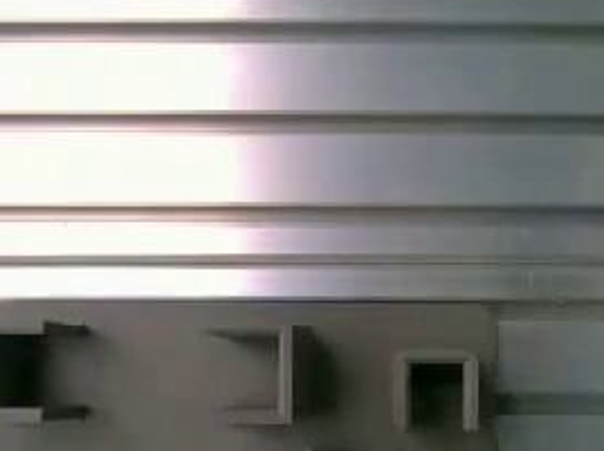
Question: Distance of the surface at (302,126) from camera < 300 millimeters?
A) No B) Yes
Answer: A

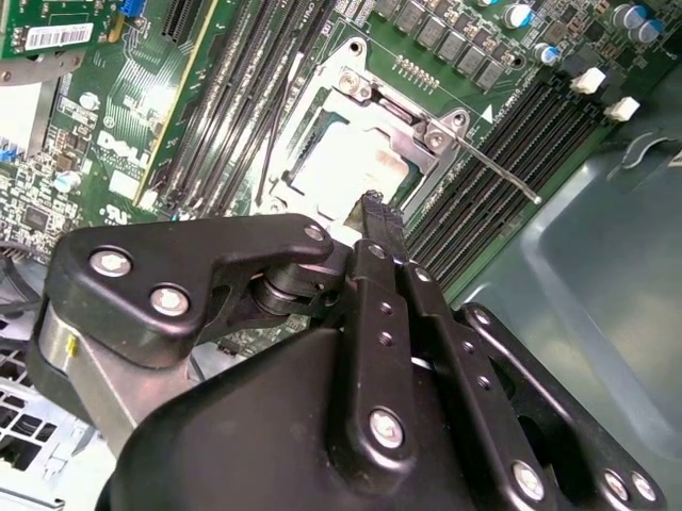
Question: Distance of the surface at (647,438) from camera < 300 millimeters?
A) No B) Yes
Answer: B

